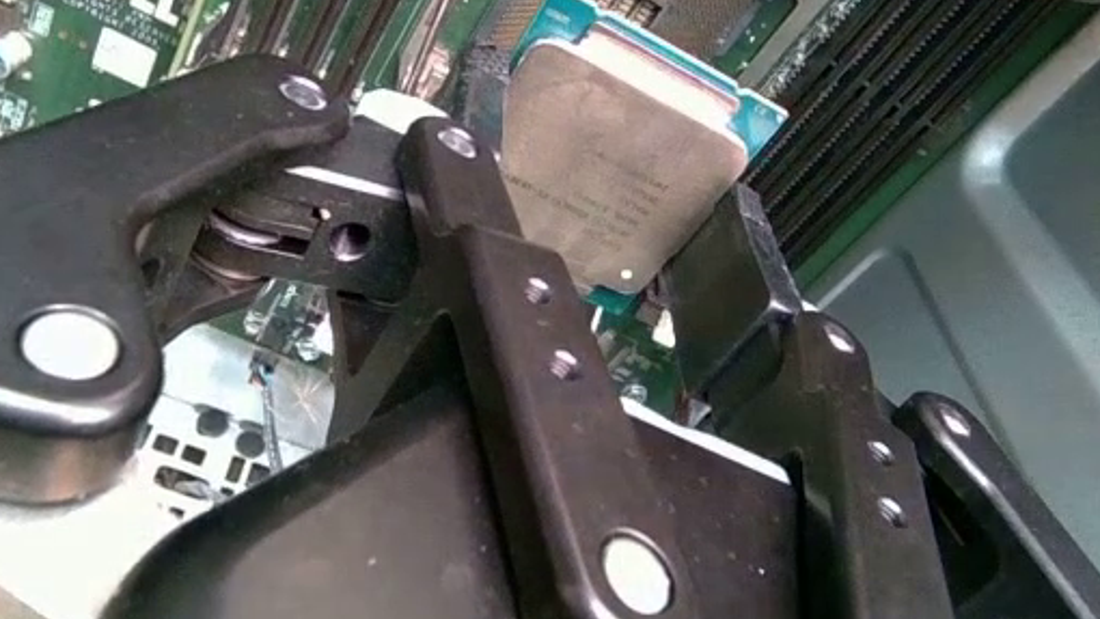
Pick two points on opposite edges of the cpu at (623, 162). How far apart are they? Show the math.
True size: about 4.3 cm
Opposite edges: (505, 88), (708, 215)
Size in pixels = sqrt((708 - 505)^2 + (215 - 88)^2) = 239 px
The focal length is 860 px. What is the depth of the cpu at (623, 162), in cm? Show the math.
Depth = focal length * true size / size in pixels = 860 * 4.3 / 239 = 15.5 cm
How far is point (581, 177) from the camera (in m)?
0.147
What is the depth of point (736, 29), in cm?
19.2
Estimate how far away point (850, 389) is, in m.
0.107
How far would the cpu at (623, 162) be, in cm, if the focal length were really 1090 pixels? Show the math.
Depth = focal length * true size / size in pixels = 1090 * 4.3 / 239 = 19.6 cm
